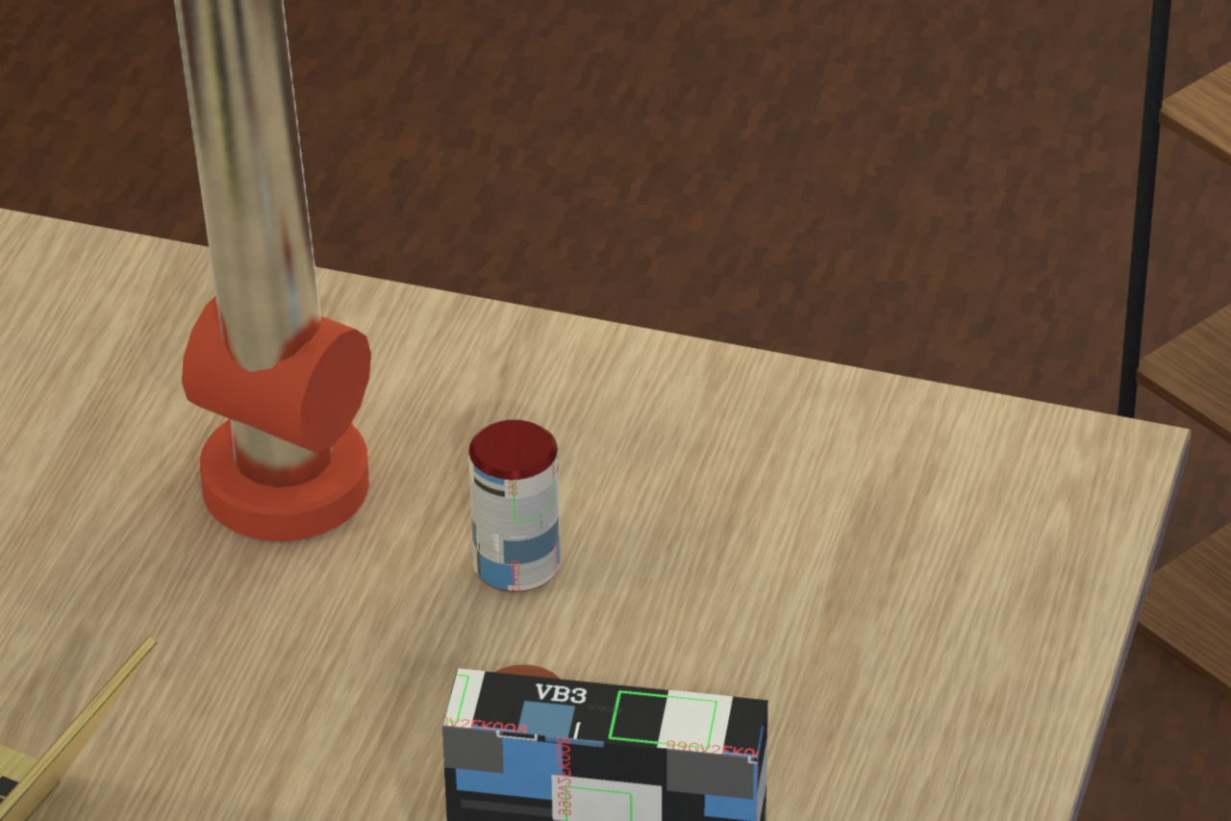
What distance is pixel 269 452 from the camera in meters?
3.405

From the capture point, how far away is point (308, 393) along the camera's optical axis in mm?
3339

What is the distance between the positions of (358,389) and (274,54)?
13.76 inches

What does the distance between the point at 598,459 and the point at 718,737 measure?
0.648m

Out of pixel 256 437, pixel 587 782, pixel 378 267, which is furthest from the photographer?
pixel 378 267

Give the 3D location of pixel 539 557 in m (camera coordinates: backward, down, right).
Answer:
(-3.366, 0.110, -0.057)

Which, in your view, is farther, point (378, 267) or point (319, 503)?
point (378, 267)

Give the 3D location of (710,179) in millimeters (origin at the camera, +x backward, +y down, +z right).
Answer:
(-4870, -250, 103)

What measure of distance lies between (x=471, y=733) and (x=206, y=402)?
58.4 cm

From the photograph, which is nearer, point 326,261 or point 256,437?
point 256,437

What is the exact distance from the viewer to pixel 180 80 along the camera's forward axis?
501.3 centimetres

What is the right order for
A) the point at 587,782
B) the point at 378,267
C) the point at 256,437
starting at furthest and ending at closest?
1. the point at 378,267
2. the point at 256,437
3. the point at 587,782

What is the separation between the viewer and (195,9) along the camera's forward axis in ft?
10.216

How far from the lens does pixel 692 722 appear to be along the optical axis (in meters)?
2.892

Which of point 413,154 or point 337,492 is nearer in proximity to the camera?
point 337,492

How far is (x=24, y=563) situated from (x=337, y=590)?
0.241m

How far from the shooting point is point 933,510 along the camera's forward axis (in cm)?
345.3

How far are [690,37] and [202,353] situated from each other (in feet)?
5.845

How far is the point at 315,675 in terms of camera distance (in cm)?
332.3

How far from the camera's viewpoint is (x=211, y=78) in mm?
3153

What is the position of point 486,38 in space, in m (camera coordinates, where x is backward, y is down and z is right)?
(-5.066, -0.419, -0.146)

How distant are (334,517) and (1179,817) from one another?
1.066 metres

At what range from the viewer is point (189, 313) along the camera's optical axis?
363.9 centimetres
